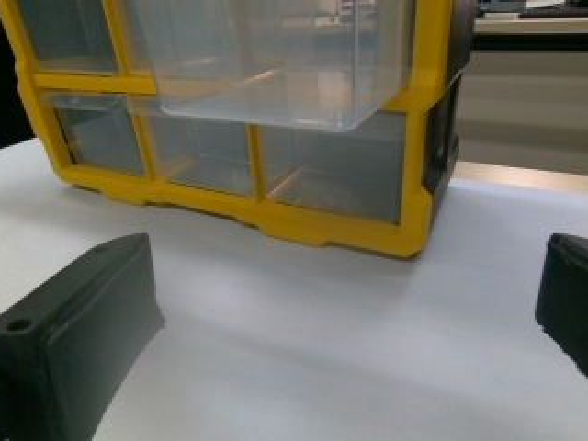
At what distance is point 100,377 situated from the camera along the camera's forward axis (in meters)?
0.072

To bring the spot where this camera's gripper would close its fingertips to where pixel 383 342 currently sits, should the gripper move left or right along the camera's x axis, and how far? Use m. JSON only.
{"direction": "right", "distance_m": 0.037}

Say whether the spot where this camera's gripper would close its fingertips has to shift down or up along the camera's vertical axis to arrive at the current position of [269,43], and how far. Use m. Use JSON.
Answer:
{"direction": "up", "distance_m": 0.089}

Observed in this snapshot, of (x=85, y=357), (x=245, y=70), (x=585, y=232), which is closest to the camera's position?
(x=85, y=357)

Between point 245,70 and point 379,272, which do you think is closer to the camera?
point 245,70

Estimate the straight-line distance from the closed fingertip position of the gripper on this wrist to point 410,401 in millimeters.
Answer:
119

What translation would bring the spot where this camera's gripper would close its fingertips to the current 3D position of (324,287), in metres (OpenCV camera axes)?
(0.007, 0.038, 0.155)

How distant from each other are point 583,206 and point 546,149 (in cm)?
111.3

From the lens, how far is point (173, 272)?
0.969 ft

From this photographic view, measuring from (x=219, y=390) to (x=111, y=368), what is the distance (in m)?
0.140

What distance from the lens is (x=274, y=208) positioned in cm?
31.9

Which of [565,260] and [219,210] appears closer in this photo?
[565,260]

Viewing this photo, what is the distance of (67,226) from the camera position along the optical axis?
368 mm

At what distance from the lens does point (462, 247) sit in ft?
0.967

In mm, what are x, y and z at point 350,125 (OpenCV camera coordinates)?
(25, -42, 175)

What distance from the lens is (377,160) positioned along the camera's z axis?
0.893ft

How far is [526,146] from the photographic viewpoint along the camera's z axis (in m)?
1.284

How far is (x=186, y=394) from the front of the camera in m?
0.202

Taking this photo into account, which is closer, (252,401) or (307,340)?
(252,401)

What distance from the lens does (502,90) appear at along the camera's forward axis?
1.246 metres

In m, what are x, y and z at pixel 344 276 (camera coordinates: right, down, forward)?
(0.035, 0.039, 0.276)

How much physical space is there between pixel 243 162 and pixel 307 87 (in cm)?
15.5

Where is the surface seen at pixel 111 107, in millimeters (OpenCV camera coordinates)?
(-157, -97, 349)

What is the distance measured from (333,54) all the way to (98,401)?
158mm

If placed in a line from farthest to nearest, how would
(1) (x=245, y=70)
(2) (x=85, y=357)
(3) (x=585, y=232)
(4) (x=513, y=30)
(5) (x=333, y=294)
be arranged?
(4) (x=513, y=30)
(3) (x=585, y=232)
(5) (x=333, y=294)
(1) (x=245, y=70)
(2) (x=85, y=357)

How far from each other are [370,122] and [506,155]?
4.214 feet

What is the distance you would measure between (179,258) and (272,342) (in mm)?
119
